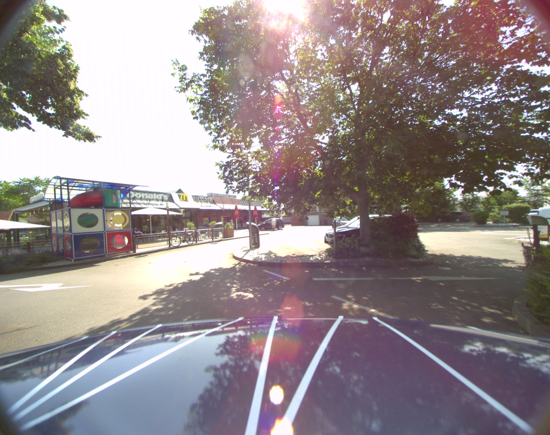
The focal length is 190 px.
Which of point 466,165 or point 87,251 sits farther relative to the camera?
point 87,251

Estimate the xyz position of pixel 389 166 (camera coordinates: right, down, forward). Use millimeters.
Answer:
(4683, -2188, 7966)

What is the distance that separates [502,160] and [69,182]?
14681 millimetres

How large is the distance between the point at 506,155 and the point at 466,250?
7.61 meters

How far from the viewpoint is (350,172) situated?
25.3 feet

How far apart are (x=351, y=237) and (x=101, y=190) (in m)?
12.8

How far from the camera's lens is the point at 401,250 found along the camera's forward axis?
7.09 metres

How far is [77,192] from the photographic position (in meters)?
10.8

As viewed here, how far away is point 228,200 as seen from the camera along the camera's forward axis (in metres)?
31.8

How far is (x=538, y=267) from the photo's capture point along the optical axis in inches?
103

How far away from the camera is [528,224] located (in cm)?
993

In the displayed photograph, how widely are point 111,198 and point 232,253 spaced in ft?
23.6

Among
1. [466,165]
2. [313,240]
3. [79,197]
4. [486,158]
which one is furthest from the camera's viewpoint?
[313,240]

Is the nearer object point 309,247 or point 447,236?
point 309,247

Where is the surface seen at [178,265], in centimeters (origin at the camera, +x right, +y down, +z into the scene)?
(-417, 193, 822)

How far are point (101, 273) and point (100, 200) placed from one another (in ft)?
15.0

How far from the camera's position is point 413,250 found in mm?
7300

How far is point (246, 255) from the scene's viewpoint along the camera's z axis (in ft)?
30.7

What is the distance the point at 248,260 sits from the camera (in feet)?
27.2

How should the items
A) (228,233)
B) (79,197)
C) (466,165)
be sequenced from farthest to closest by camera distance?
1. (228,233)
2. (79,197)
3. (466,165)

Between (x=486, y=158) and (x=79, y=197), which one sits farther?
(x=79, y=197)

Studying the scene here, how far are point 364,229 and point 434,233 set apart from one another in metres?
14.4

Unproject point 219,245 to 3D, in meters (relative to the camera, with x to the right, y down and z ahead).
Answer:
(-4.10, 1.86, 13.87)
